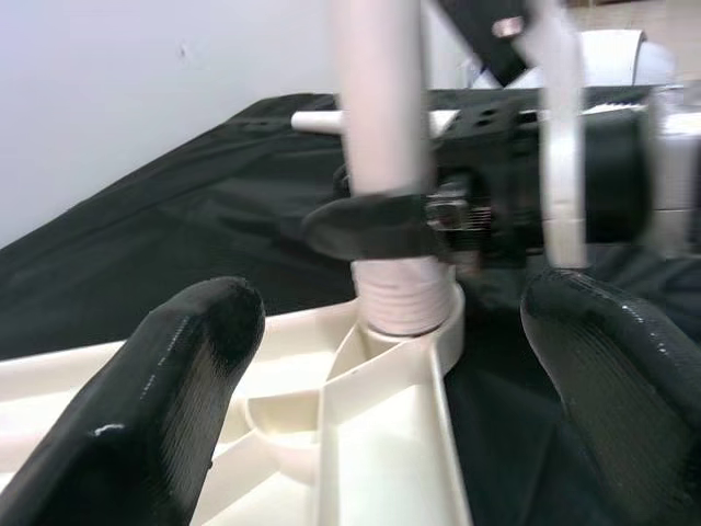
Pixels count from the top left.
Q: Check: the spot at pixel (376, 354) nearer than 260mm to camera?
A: yes
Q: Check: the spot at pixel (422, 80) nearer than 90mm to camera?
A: no
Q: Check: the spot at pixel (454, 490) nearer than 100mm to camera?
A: no
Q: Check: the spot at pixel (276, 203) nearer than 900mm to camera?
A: yes
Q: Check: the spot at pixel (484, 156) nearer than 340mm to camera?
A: yes
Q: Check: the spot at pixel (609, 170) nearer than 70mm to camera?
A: no
